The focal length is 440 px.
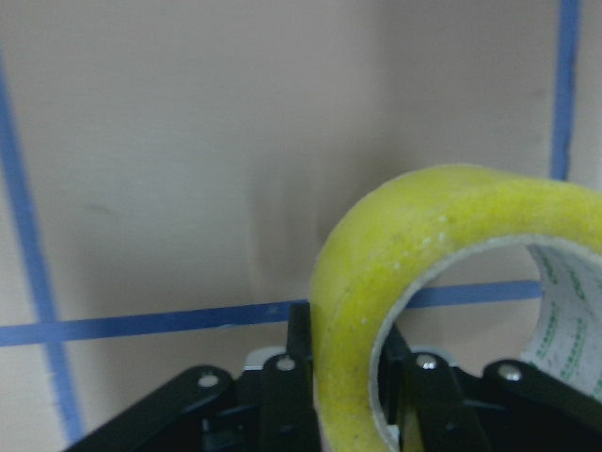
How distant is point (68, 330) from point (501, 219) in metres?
0.188

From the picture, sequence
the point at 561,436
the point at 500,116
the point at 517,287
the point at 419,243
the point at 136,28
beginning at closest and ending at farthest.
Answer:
the point at 561,436 < the point at 419,243 < the point at 136,28 < the point at 500,116 < the point at 517,287

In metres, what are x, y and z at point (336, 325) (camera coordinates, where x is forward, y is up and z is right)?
(0.119, -0.027, 0.007)

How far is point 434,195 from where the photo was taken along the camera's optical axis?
124 millimetres

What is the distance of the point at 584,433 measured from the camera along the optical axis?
8.6cm

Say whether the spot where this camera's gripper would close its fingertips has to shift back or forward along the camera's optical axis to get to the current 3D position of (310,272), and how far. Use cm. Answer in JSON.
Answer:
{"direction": "forward", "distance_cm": 4.6}

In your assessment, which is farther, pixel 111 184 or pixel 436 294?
pixel 436 294

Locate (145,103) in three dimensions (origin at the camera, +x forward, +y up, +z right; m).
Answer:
(0.181, 0.050, -0.067)

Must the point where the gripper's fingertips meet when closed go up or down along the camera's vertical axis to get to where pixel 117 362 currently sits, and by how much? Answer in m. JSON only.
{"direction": "down", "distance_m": 0.026}

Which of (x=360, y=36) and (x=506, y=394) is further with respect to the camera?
(x=360, y=36)

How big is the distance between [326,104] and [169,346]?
13.2 centimetres

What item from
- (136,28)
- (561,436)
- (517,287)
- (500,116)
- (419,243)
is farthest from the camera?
(517,287)

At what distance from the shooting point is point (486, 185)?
0.115 m

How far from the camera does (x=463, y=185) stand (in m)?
0.123

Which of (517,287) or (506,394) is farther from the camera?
(517,287)

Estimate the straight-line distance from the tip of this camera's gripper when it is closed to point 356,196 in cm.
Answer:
6.5

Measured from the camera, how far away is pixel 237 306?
0.205 m

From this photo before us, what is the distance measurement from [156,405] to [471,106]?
6.69 inches

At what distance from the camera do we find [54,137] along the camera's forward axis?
180 mm

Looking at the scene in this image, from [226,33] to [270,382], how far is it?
138mm

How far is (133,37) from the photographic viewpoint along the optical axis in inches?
6.86

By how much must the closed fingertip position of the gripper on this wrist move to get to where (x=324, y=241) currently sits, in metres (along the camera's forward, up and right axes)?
(0.043, 0.031, -0.004)

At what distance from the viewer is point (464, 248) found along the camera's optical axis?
0.373ft

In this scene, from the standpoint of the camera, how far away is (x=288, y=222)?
0.650 feet

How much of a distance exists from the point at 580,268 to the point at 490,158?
0.236ft

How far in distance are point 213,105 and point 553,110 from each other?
5.92 inches

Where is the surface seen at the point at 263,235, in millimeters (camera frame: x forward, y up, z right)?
(199, -5, -20)
